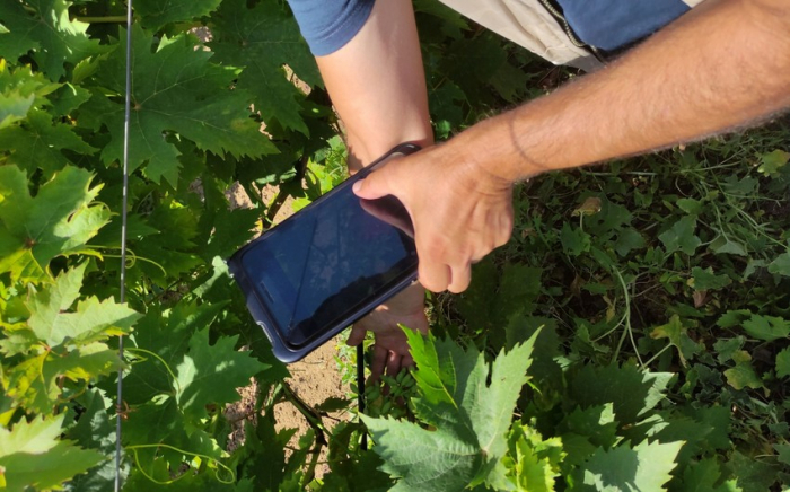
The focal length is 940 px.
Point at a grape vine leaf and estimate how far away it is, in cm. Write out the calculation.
Location: (173, 106)
Edge pixels: (96, 79), (272, 145)
Size in pixels = √((272 - 96)² + (145 - 79)²) = 188 px
Actual size ≈ 16.0 cm
Distance = focal length × actual size / size in pixels = 940 × 16.0 / 188 = 80.0 cm
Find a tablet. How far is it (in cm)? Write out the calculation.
Location: (327, 265)
Edge pixels: (257, 322), (418, 148)
Size in pixels = √((418 - 257)² + (322 - 148)²) = 237 px
Actual size ≈ 20.2 cm
Distance = focal length × actual size / size in pixels = 940 × 20.2 / 237 = 80.1 cm
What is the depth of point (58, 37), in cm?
75.6
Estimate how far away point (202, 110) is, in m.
0.80
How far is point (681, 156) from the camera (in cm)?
104.1
